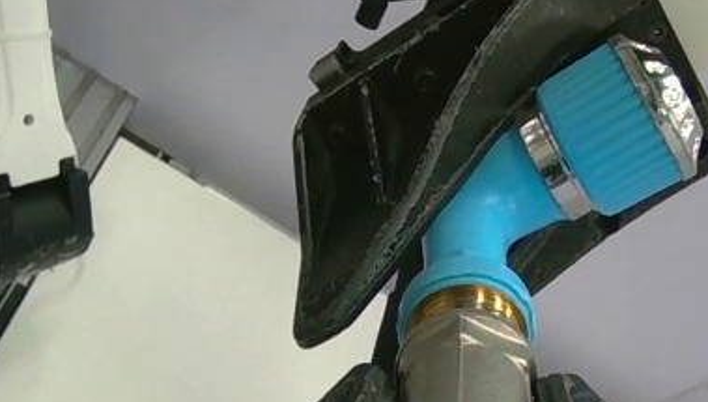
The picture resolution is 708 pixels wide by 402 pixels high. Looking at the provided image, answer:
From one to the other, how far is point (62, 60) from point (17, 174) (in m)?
0.314

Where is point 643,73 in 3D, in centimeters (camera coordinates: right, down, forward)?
(6.5, -2.9, 17.7)

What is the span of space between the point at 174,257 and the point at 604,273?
0.452m

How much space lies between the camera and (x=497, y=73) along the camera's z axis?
19.8 cm

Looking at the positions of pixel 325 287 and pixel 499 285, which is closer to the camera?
pixel 499 285

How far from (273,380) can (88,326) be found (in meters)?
0.159

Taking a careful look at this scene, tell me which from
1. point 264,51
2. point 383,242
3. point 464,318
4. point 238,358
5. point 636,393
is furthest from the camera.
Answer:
point 636,393

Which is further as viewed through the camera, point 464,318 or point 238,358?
point 238,358

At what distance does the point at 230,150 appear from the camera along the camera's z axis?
838 mm

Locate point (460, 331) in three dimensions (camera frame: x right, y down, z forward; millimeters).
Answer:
(18, 22, 133)

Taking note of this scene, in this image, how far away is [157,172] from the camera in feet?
2.591

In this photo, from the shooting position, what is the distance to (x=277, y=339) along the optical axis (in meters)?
0.748

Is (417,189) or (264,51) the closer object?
(417,189)

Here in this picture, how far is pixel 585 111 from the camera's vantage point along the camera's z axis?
0.182 metres

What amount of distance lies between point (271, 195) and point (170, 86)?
145 mm

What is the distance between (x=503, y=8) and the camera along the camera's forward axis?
21.2 centimetres

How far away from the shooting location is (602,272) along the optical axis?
0.864 metres

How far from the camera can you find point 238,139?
2.717 ft

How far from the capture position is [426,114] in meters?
0.218

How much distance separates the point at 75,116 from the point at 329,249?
612 mm

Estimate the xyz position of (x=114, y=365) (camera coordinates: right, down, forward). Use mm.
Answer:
(-181, 127, 640)

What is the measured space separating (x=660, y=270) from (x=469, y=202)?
731 millimetres

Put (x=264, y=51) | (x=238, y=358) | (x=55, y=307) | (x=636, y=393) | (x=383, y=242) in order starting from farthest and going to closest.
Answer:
1. (x=636, y=393)
2. (x=264, y=51)
3. (x=238, y=358)
4. (x=55, y=307)
5. (x=383, y=242)
